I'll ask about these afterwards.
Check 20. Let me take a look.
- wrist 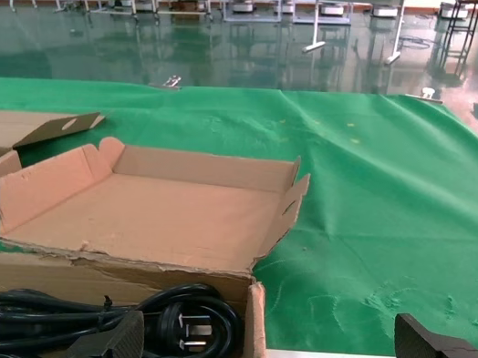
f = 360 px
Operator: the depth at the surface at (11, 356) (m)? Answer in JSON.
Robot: {"answer_m": 0.244}
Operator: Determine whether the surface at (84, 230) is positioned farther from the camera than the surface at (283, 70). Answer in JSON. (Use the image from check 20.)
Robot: {"answer": false}
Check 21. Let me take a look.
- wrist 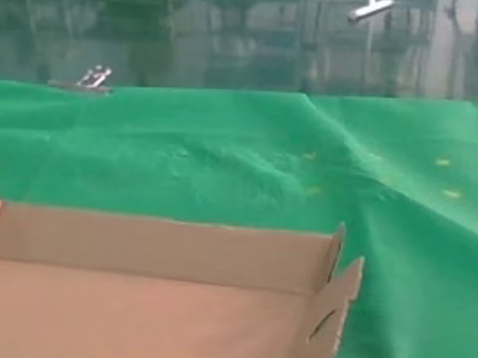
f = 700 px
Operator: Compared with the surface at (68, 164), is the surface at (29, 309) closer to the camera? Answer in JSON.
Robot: {"answer": true}
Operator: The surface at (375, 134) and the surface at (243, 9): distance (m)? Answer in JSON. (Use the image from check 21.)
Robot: {"answer_m": 3.107}
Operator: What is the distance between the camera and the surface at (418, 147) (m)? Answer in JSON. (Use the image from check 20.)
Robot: {"answer_m": 0.495}
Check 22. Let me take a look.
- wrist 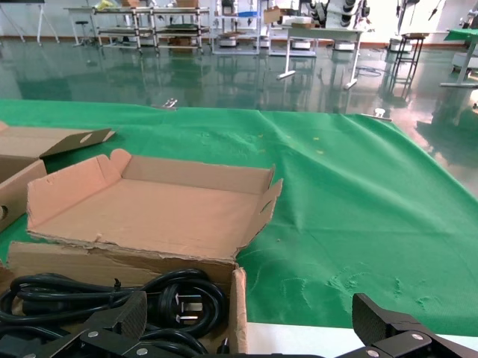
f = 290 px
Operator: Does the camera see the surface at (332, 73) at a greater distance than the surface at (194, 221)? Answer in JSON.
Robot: {"answer": true}
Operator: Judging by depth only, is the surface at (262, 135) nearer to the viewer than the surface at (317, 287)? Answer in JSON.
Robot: {"answer": false}
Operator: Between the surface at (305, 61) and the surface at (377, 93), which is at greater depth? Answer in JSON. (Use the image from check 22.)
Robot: {"answer": "surface at (305, 61)"}
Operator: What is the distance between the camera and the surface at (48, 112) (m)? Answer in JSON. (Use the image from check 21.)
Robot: {"answer_m": 0.685}
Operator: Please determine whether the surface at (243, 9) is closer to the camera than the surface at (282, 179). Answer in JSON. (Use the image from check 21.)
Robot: {"answer": false}
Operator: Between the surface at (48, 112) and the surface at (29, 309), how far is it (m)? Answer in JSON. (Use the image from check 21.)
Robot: {"answer_m": 0.333}
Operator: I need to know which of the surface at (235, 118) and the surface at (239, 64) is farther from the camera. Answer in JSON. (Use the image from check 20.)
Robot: {"answer": "surface at (239, 64)"}
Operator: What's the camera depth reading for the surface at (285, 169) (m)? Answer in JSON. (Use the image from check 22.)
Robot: {"answer_m": 0.478}
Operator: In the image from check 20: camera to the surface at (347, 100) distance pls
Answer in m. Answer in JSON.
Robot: {"answer_m": 0.648}
